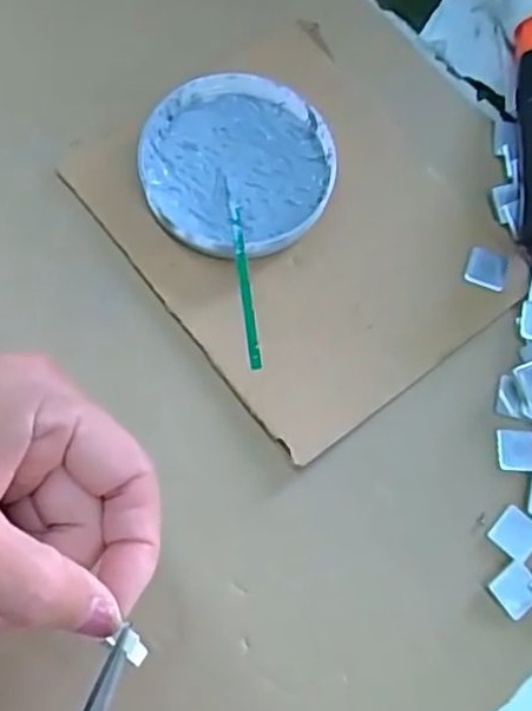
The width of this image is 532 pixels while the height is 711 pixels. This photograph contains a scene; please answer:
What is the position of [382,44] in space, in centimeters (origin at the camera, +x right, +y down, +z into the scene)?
(6.8, -18.3, 44.5)

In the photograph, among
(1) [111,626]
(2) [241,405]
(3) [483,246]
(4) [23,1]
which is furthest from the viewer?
(4) [23,1]

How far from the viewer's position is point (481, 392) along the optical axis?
14.78 inches

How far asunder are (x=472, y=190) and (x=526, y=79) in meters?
0.079

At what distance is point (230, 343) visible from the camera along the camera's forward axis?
0.365m

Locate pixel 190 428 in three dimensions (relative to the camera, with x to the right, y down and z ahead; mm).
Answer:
(-36, 34, 344)

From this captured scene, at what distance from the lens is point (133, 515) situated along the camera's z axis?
0.235 m

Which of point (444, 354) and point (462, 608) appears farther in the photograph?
point (444, 354)

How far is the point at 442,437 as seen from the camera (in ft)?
1.197

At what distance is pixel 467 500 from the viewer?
35.8cm

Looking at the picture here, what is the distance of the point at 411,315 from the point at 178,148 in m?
0.152

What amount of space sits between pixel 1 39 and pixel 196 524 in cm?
32.5

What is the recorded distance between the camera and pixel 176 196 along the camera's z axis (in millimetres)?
389

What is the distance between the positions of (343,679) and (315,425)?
114mm

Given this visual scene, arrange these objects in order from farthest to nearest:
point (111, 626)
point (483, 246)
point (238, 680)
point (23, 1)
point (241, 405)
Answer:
point (23, 1)
point (483, 246)
point (241, 405)
point (238, 680)
point (111, 626)

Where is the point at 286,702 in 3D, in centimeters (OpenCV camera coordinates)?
(0.8, 15.0, 32.1)

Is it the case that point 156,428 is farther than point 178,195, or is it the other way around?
point 178,195

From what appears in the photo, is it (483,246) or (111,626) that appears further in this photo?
(483,246)

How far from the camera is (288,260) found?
38.5cm

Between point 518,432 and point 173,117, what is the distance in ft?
0.793

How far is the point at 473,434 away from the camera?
1.209 feet

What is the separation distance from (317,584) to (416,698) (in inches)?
2.52

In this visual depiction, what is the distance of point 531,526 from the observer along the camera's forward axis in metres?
0.355
